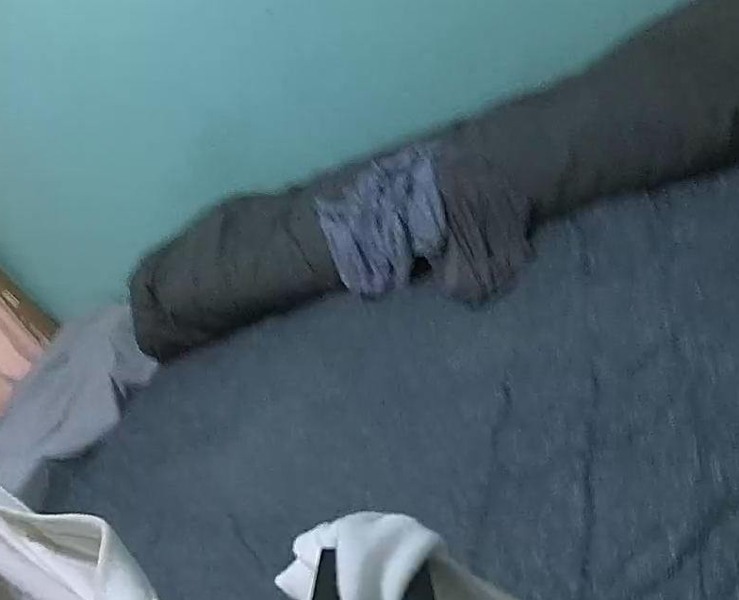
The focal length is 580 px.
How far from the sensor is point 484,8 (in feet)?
3.55

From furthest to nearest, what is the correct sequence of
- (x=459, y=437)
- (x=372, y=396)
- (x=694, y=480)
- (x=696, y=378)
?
1. (x=372, y=396)
2. (x=459, y=437)
3. (x=696, y=378)
4. (x=694, y=480)

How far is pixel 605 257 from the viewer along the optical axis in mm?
804

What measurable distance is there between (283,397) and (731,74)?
0.92 meters

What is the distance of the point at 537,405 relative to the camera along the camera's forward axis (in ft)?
2.05

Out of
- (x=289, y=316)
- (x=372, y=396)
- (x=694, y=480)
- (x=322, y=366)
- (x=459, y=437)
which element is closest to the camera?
(x=694, y=480)

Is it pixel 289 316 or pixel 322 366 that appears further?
pixel 289 316

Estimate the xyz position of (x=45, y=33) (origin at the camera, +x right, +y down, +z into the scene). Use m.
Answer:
(-0.883, -0.802, 1.324)

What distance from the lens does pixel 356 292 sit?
1.12m

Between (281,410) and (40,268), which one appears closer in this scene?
(281,410)

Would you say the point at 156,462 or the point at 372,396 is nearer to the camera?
the point at 372,396

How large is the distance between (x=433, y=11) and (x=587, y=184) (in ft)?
1.71

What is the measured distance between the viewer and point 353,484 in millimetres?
674

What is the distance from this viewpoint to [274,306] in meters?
1.21

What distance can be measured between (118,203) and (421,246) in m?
1.06

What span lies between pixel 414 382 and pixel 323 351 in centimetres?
27.0

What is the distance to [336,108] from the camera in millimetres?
1301

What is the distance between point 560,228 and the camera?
923mm

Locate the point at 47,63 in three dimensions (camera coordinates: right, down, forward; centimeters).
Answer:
(-89.5, -72.6, 137.8)

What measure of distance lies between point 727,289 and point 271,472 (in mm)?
659

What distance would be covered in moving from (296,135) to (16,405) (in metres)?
1.13

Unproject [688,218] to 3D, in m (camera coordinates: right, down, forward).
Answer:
(0.466, -0.141, 0.764)

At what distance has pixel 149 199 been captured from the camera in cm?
157.5
